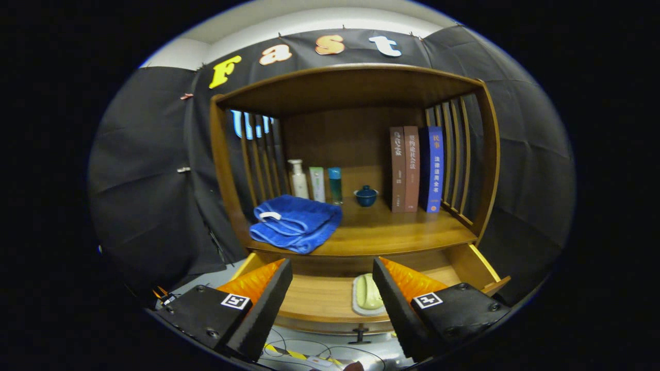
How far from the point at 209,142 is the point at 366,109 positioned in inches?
41.26

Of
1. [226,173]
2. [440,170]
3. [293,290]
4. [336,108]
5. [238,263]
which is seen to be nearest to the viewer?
[226,173]

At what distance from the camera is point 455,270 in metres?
0.291

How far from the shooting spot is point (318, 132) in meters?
0.561

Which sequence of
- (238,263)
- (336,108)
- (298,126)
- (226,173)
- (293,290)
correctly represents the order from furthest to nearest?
(238,263)
(298,126)
(336,108)
(293,290)
(226,173)

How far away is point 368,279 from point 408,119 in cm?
57.7

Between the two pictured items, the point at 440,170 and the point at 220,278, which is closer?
the point at 440,170

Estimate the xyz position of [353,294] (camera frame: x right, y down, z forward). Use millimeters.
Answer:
(39, 242, 285)

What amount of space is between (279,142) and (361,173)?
0.322m

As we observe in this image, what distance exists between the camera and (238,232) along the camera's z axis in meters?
0.322

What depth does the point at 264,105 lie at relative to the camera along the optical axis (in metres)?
0.356

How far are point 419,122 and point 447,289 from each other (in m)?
0.619

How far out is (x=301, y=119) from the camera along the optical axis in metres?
0.550

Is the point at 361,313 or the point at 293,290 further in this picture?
the point at 293,290

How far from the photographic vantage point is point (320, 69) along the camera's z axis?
20.6cm

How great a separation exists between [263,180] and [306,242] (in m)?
0.243

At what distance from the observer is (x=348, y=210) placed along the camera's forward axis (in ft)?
1.679

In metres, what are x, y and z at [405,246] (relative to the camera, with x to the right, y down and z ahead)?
(0.140, 0.123, 0.299)

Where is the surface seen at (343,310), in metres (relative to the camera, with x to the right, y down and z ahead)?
(0.018, 0.270, 0.257)

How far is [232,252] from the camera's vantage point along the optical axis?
3.671 feet

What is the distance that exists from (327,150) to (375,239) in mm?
388

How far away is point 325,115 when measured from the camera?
53.8 cm

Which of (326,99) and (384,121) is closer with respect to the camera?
(326,99)
